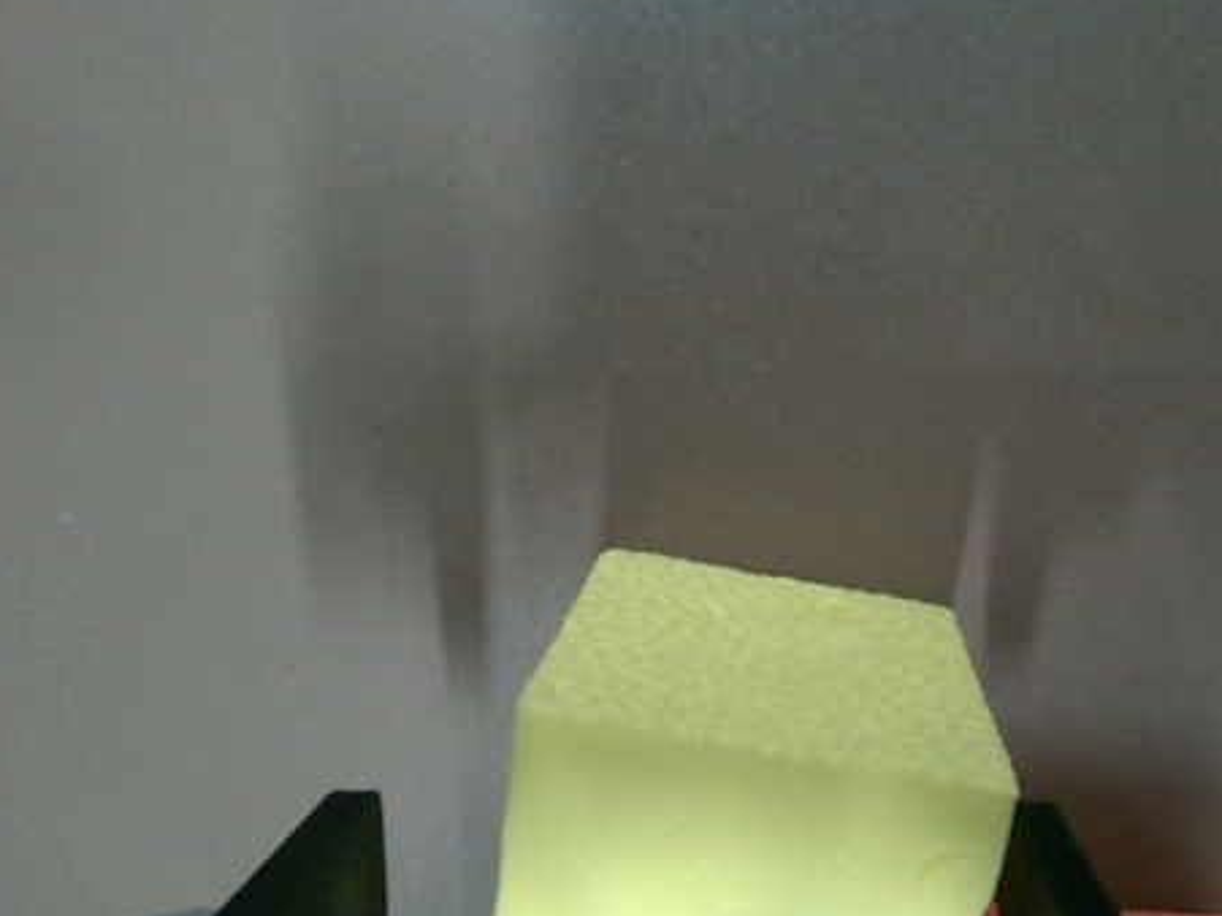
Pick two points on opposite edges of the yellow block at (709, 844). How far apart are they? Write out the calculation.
True size ≈ 5.7 cm
Endpoints: (508, 818), (991, 881)
Size in pixels = sqrt((991 - 508)^2 + (881 - 818)^2) = 487 px
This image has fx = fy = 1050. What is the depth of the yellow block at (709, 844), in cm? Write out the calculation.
Depth = focal length * true size / size in pixels = 1050 * 5.7 / 487 = 12.3 cm
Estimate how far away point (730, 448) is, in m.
0.17
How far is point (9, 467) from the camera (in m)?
0.18
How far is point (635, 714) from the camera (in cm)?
12.3
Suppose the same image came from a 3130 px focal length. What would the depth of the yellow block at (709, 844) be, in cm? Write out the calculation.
Depth = focal length * true size / size in pixels = 3130 * 5.7 / 487 = 36.6 cm
